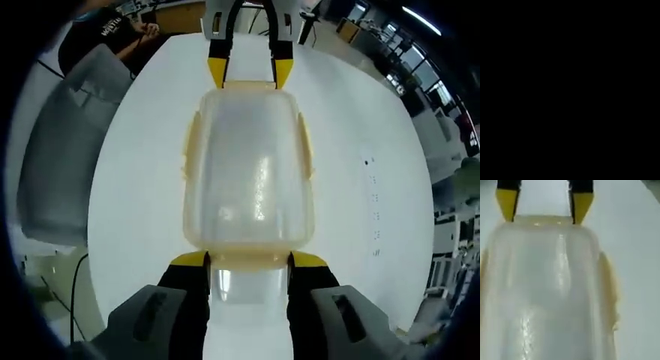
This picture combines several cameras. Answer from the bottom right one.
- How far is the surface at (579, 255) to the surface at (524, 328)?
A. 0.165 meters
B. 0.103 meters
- B. 0.103 meters
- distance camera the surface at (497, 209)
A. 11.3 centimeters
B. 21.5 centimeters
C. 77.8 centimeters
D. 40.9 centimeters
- D. 40.9 centimeters
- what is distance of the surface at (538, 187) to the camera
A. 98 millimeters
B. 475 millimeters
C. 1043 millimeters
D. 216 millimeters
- B. 475 millimeters
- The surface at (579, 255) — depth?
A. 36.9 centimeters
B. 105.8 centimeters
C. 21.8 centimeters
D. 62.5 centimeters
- C. 21.8 centimeters
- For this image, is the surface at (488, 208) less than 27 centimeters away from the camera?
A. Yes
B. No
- B. No
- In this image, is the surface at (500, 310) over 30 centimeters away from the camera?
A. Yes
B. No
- B. No
